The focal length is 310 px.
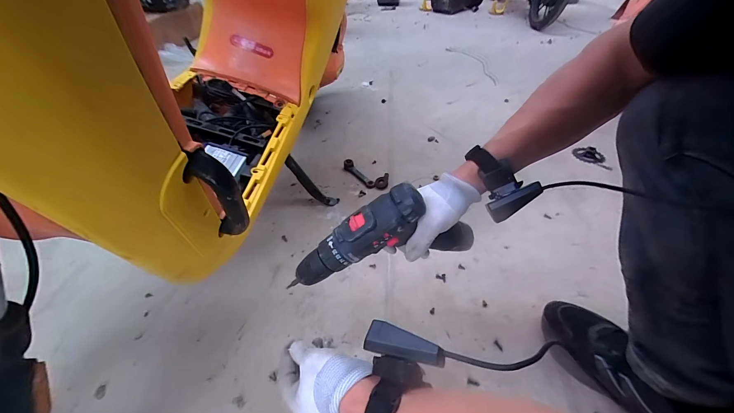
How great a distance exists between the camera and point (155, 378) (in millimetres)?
482

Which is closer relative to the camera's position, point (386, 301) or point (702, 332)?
point (702, 332)

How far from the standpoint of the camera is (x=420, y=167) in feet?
2.925

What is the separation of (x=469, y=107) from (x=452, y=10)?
1721 millimetres

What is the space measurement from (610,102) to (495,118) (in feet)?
2.736

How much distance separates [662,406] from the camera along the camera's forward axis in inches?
14.64

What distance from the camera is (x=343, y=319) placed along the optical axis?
0.551m

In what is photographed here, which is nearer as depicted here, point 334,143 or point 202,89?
point 202,89

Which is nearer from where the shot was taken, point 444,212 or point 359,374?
point 359,374

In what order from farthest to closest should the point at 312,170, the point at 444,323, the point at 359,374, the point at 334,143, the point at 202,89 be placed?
1. the point at 334,143
2. the point at 312,170
3. the point at 202,89
4. the point at 444,323
5. the point at 359,374

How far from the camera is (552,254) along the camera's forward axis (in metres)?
0.655

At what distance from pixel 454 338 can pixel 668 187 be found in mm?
358

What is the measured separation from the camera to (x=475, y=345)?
0.519m

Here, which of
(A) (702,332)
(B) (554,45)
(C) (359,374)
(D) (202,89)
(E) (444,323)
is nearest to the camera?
(C) (359,374)

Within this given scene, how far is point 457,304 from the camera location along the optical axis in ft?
1.870

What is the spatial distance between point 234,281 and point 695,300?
65.6 centimetres

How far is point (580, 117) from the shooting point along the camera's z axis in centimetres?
37.3

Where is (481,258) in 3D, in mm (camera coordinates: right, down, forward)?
(238, 108, 653)

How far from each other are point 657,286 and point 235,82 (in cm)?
76.1

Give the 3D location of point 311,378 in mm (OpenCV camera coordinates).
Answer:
(-54, 167, 306)

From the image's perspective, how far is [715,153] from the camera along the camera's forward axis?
10.67 inches

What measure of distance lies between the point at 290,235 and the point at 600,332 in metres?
0.578

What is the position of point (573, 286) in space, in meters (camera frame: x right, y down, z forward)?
(0.390, 0.151, 0.594)
